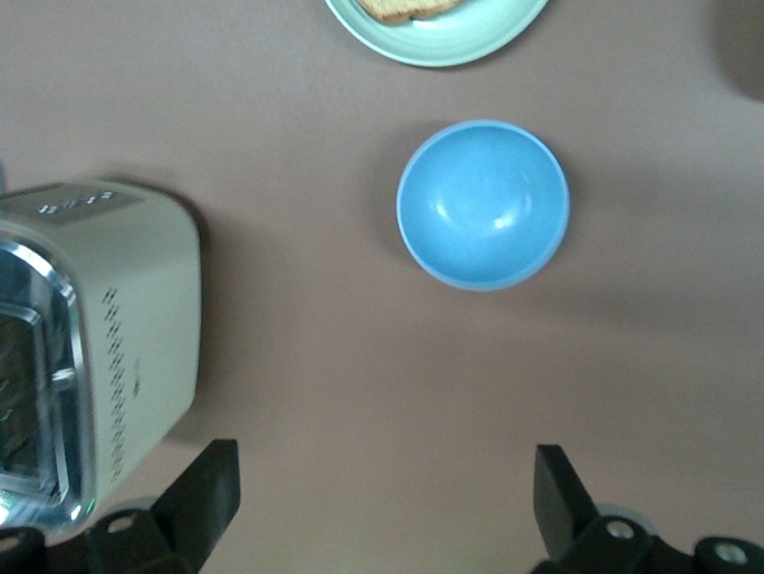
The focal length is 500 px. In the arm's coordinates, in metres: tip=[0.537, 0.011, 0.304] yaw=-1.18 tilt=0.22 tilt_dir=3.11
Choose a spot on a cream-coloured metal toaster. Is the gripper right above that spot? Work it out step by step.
Cream-coloured metal toaster: at (92, 353)
Going straight down, the gripper lands at: (436, 261)
Gap right in the picture ≈ -0.227 m
Gap up in the picture ≈ -0.034 m
Picture right, in the arm's axes = (cos(yaw), sin(yaw)) = (cos(-1.18), sin(-1.18)) = (0.381, -0.925)
Picture up, in the arm's axes = (-sin(yaw), cos(yaw)) = (0.925, 0.381)
Move = gap right × picture right + gap up × picture up = -0.227 × (0.381, -0.925) + (-0.034) × (0.925, 0.381) = (-0.118, 0.197) m
Goal = tip + move = (0.537, 0.011) + (-0.118, 0.197) = (0.419, 0.208) m
Distance to move = √((-0.118)² + 0.197²) = 0.230 m
Lined up (within 0.02 m)? 0.230 ≥ 0.02, so no
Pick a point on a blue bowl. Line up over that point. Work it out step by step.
Blue bowl: at (481, 204)
Going straight down, the gripper lands at: (436, 261)
Gap right in the picture ≈ 0.039 m
Gap up in the picture ≈ 0.045 m
Picture right, in the arm's axes = (cos(yaw), sin(yaw)) = (cos(-1.18), sin(-1.18)) = (0.381, -0.925)
Picture up, in the arm's axes = (-sin(yaw), cos(yaw)) = (0.925, 0.381)
Move = gap right × picture right + gap up × picture up = 0.039 × (0.381, -0.925) + 0.045 × (0.925, 0.381) = (0.056, -0.019) m
Goal = tip + move = (0.537, 0.011) + (0.056, -0.019) = (0.593, -0.008) m
Distance to move = √(0.056² + (-0.019)²) = 0.059 m
Lined up to begin with (within 0.02 m)? 0.059 ≥ 0.02, so no
